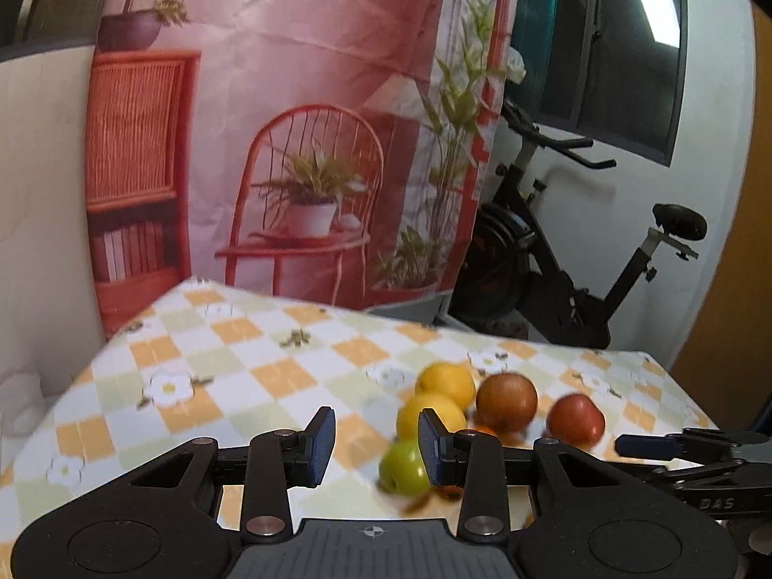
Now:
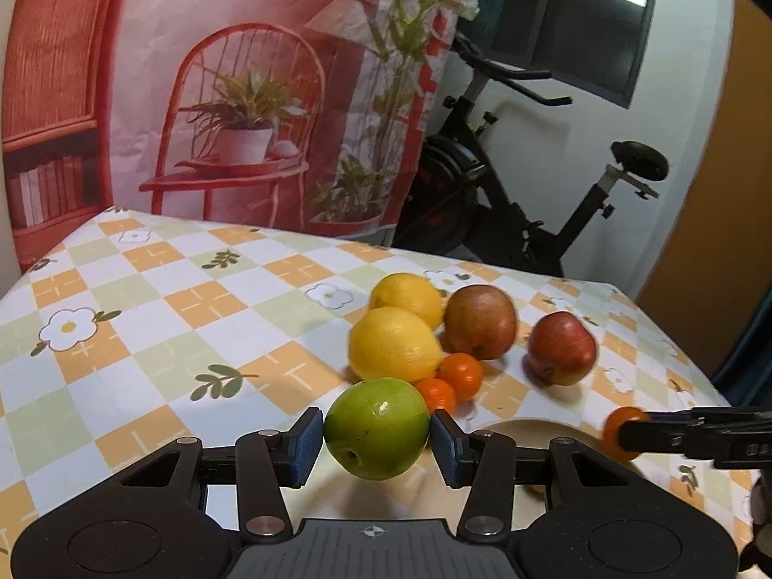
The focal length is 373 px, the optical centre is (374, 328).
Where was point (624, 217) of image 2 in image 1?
[667, 278]
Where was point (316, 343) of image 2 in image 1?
[373, 416]
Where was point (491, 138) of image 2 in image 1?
[541, 205]
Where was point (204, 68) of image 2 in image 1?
[273, 147]
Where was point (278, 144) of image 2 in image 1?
[342, 217]
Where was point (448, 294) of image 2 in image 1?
[484, 375]
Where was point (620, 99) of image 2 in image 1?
[661, 157]
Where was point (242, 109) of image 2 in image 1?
[309, 186]
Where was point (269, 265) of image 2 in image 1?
[336, 346]
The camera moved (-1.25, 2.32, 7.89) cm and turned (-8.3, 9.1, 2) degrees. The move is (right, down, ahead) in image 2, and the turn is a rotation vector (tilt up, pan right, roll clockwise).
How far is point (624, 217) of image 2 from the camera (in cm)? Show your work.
Same point in image 1: (667, 278)
Lens distortion: too large to triangulate
Depth ≈ 116.4 cm
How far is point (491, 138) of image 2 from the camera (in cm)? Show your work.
Same point in image 1: (541, 205)
Lens distortion: too large to triangulate
Depth ≈ 139.8 cm
